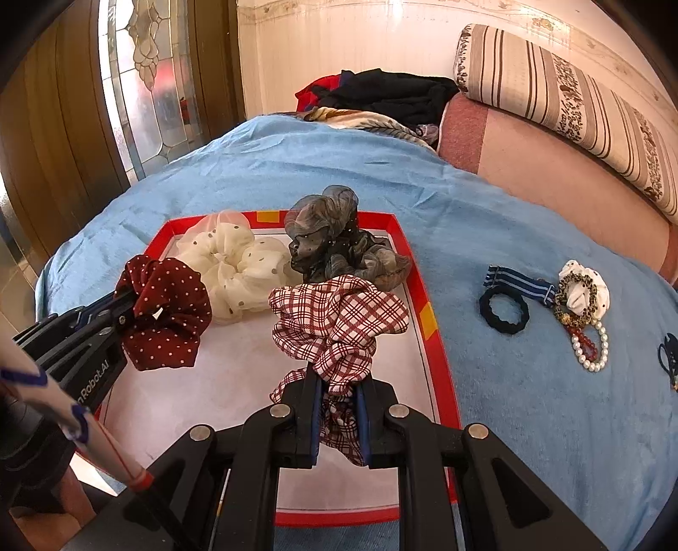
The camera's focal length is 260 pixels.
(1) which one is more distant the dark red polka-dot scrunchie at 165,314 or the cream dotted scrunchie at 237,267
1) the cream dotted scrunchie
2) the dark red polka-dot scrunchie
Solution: 1) the cream dotted scrunchie
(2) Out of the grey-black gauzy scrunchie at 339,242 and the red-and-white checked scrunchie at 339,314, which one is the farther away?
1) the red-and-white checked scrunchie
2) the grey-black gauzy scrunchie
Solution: 2) the grey-black gauzy scrunchie
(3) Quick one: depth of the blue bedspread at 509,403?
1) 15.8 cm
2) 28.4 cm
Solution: 1) 15.8 cm
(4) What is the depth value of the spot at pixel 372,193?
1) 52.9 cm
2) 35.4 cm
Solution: 2) 35.4 cm
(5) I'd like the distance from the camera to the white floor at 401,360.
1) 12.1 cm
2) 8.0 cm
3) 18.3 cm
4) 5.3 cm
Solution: 3) 18.3 cm
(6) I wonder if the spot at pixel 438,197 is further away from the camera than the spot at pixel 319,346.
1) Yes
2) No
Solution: 1) Yes
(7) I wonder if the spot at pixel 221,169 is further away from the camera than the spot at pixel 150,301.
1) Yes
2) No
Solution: 1) Yes
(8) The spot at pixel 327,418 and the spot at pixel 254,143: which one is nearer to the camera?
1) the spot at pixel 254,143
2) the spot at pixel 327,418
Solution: 2) the spot at pixel 327,418
